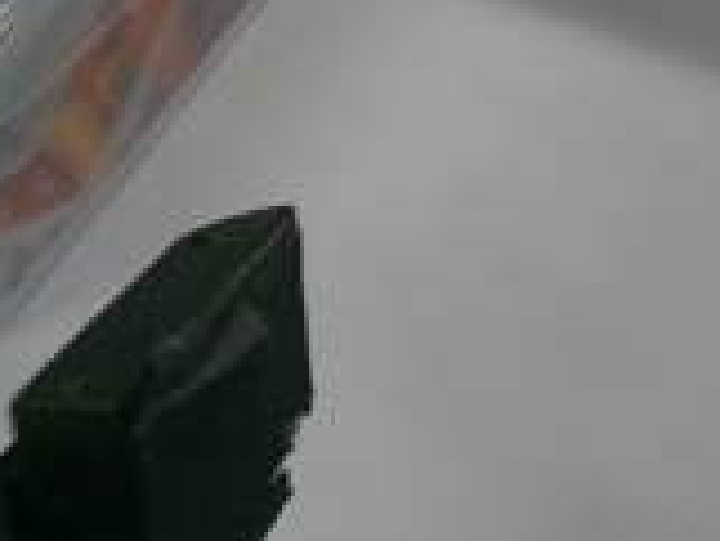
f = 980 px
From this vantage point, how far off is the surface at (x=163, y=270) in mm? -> 87
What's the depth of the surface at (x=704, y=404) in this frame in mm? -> 178
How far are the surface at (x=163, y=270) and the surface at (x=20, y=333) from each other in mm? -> 161
